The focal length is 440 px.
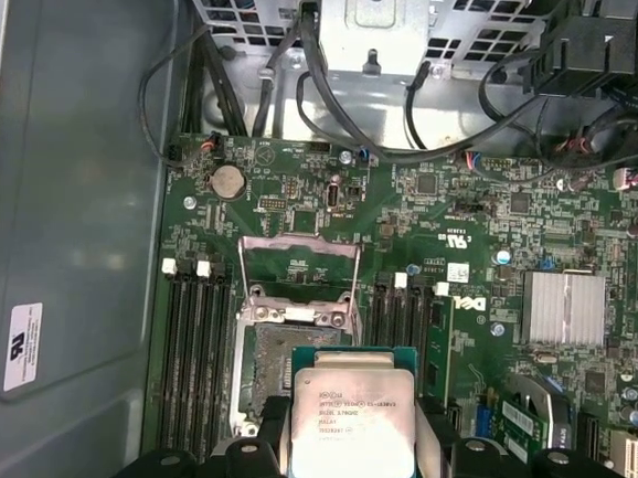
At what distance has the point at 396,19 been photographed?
194 millimetres

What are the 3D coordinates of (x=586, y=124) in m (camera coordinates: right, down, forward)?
(0.168, -0.072, 0.270)

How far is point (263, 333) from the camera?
26.4cm

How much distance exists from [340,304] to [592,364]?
0.16 metres

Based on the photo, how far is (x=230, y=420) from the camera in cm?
26.3

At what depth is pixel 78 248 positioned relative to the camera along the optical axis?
0.19 meters

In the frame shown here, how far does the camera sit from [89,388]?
0.21 metres

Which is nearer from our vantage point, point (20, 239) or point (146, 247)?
point (20, 239)

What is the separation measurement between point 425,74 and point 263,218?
138mm

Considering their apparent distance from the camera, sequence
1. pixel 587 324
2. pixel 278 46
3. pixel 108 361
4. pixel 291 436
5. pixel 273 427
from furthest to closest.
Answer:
pixel 278 46, pixel 587 324, pixel 108 361, pixel 291 436, pixel 273 427

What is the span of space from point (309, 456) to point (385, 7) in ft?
0.61

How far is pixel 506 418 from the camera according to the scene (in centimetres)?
22.8

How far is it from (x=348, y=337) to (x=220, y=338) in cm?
7.8

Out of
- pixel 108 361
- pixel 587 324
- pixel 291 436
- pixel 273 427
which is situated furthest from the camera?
pixel 587 324

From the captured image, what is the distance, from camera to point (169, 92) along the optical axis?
274 millimetres

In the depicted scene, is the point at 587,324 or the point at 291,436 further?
the point at 587,324

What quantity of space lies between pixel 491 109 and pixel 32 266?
0.808 ft

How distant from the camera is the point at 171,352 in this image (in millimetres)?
264

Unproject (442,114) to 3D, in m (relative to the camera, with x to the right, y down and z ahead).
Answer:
(0.081, -0.082, 0.287)

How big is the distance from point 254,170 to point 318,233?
0.06 metres

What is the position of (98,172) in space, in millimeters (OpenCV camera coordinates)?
(-101, -30, 202)

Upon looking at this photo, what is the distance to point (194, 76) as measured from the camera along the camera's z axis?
294mm

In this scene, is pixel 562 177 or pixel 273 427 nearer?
pixel 273 427
